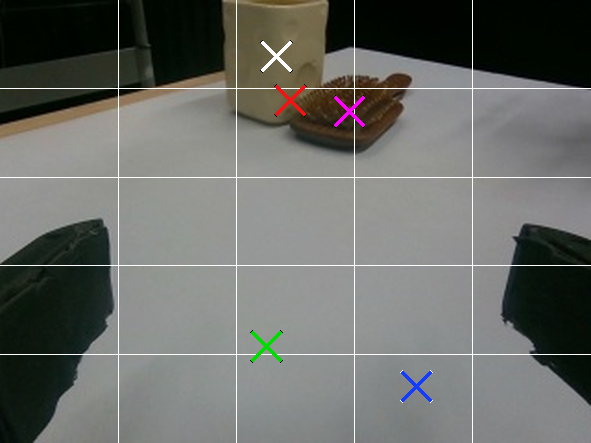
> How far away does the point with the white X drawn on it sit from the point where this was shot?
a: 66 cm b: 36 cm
b
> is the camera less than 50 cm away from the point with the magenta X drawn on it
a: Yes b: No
a
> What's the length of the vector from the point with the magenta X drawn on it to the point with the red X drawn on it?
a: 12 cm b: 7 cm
b
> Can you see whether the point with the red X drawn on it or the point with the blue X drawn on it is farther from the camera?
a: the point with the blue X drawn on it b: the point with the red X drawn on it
b
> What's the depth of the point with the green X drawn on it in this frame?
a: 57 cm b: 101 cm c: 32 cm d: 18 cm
d
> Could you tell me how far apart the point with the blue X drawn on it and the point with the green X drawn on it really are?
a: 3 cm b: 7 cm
b
